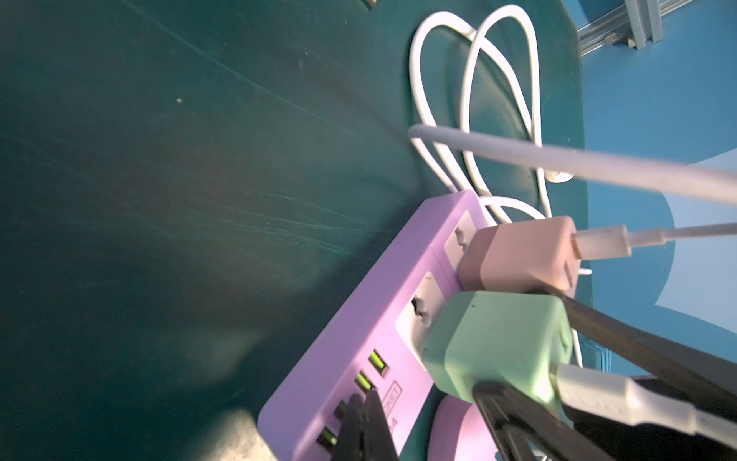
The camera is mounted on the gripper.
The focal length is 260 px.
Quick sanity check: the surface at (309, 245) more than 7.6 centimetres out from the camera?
Yep
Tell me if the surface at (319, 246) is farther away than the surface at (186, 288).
Yep
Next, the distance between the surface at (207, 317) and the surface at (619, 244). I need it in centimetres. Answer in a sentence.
The distance is about 18.1 centimetres.
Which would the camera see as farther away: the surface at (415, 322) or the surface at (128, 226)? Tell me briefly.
Looks like the surface at (415, 322).
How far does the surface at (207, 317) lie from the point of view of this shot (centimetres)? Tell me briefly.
Depth: 9.2 centimetres.
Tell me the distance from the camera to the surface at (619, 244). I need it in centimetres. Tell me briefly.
About 12.2 centimetres.
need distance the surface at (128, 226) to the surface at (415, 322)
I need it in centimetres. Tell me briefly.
~11.1 centimetres
